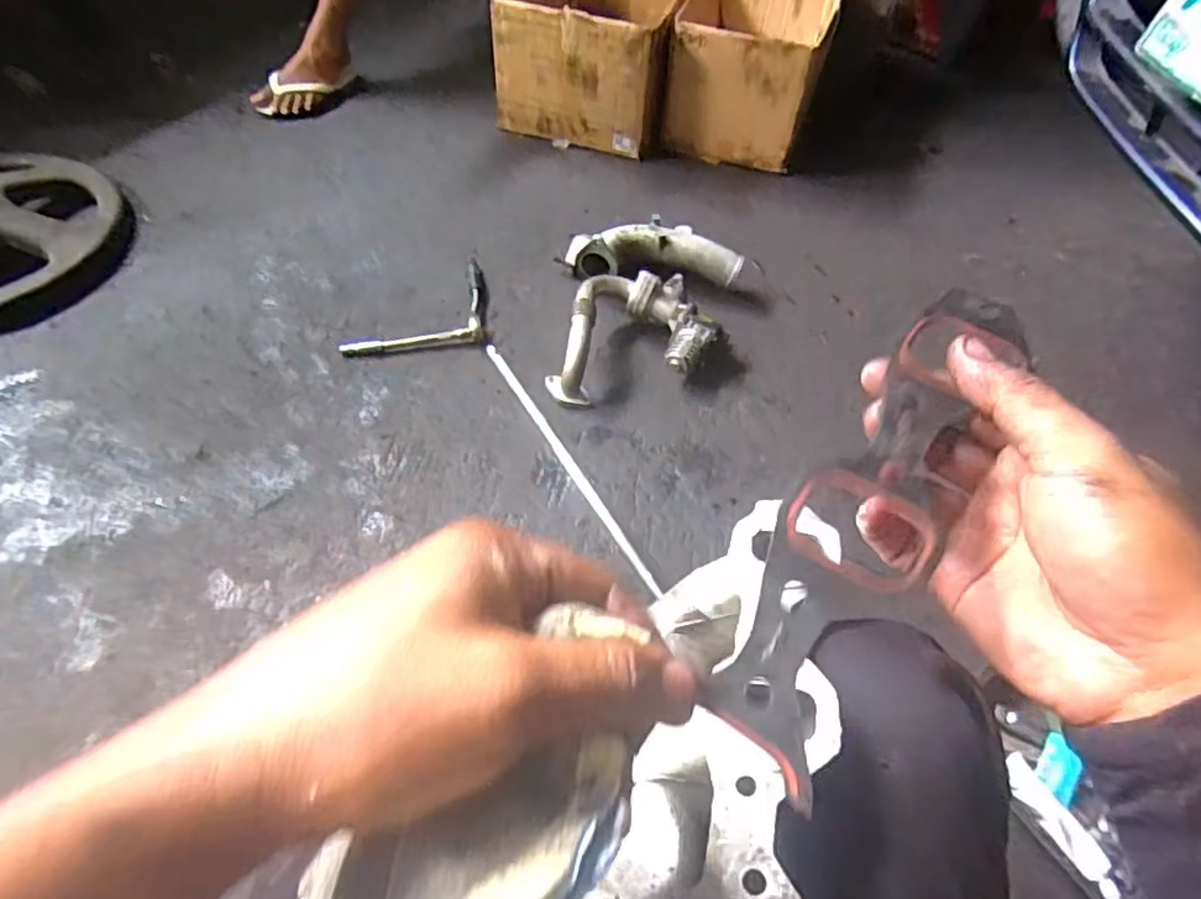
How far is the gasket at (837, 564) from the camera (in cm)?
27.5
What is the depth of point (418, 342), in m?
1.14
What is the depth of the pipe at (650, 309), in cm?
110.1
